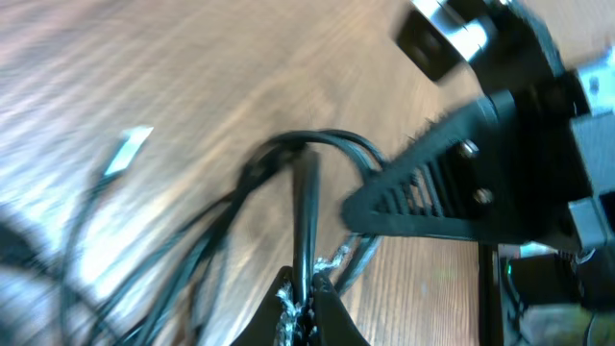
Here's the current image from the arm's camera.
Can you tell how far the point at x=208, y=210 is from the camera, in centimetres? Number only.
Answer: 20.1
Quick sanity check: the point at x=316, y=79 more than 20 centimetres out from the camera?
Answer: Yes.
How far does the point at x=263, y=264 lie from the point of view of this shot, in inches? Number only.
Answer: 8.4
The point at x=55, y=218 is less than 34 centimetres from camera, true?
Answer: Yes.
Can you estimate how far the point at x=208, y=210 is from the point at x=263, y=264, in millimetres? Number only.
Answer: 53
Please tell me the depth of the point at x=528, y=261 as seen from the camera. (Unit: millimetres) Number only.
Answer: 372
